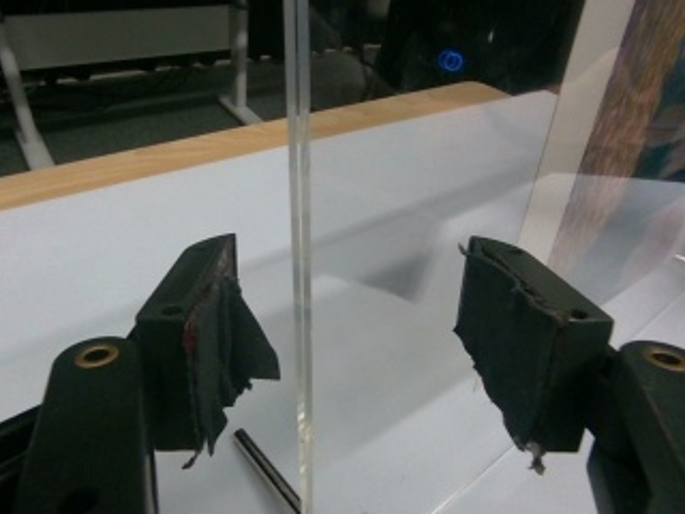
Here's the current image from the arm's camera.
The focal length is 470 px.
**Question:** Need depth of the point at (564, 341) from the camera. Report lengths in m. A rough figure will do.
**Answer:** 0.07m.

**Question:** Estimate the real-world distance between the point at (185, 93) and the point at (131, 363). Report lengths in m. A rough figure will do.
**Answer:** 2.13m.

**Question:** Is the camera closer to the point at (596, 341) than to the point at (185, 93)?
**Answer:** Yep.

